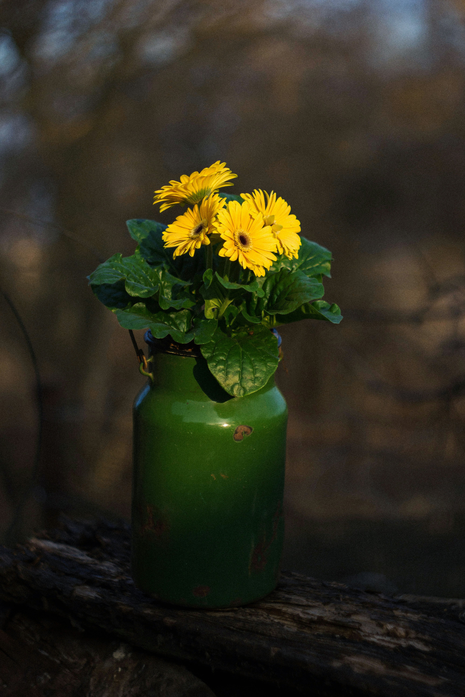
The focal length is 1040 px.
> Teleop here, how wide is the green vase at (207, 486) so I can set the jaws? A rough figure will do. Don't use digits.
one hundred thirty-seven millimetres
> Estimate how far from the lens the yellow gerbera daisy at (194, 186) is. A rough figure will do. Don't use digits.
nine hundred thirteen millimetres
> How big is the green vase at (207, 486) along its longest side? A rough figure will do. Don't use digits.
two hundred thirty-eight millimetres
> I'd like to know the width of the bouquet of yellow flowers at (219, 276). A rough figure will do. Don't use digits.
two hundred nine millimetres
> Between the bouquet of yellow flowers at (219, 276) and the large green leaf at (141, 280), what's the distance? A rough figure will do. Don't use digits.
eighty-one millimetres
